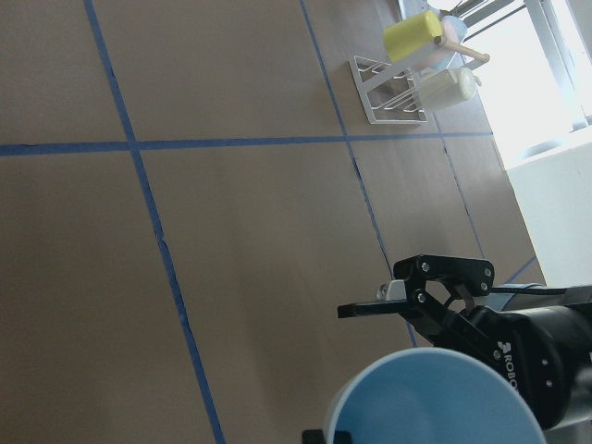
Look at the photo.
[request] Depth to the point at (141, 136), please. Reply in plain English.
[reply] About 18.1 inches.
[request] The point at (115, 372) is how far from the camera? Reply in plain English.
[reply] Its depth is about 14.9 inches.
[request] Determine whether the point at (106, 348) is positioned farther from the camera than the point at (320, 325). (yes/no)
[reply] no
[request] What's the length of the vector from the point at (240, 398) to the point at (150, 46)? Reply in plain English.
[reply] They're about 16.1 inches apart.
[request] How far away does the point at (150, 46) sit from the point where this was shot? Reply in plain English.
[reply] That's 19.7 inches.
